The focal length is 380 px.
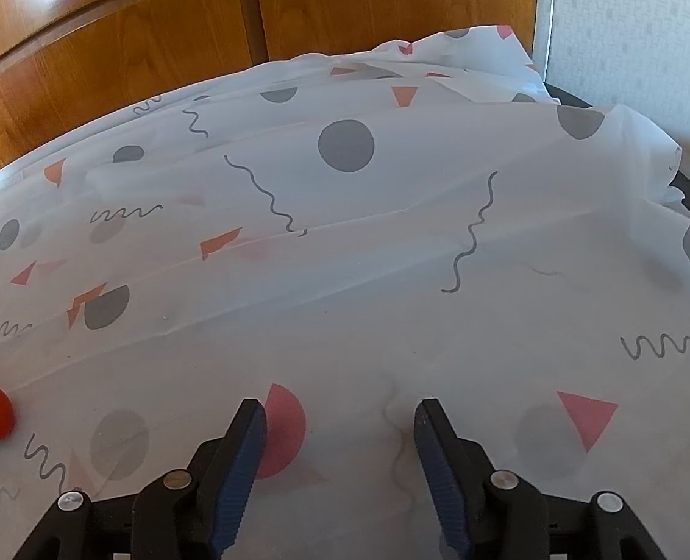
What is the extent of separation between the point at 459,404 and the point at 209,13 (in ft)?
1.377

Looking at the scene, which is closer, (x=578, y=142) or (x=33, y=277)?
(x=578, y=142)

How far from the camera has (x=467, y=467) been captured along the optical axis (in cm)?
7.7

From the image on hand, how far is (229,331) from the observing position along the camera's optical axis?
0.152 meters

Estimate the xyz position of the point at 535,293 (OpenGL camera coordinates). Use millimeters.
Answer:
(86, -5, -155)

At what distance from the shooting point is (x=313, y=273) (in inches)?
6.72

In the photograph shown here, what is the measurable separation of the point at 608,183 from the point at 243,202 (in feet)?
0.713

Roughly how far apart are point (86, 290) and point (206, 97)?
25.1 centimetres

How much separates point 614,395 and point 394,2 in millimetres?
440

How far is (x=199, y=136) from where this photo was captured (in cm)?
26.2

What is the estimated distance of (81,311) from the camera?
16.8 cm

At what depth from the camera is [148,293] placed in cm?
17.1

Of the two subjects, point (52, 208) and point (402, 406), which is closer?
point (402, 406)

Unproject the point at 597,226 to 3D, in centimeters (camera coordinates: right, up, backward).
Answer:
(14.5, 3.4, -18.0)

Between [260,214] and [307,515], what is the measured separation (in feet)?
0.535

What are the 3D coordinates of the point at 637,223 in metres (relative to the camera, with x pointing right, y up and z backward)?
(0.169, 0.036, -0.167)

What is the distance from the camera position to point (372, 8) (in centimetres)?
35.0

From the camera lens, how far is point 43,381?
5.44 inches

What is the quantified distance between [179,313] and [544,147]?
0.672ft

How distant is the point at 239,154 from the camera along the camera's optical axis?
212 mm

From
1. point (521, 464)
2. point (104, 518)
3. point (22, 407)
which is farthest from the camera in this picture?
point (22, 407)

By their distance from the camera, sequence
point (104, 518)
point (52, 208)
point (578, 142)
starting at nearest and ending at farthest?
point (104, 518) → point (578, 142) → point (52, 208)
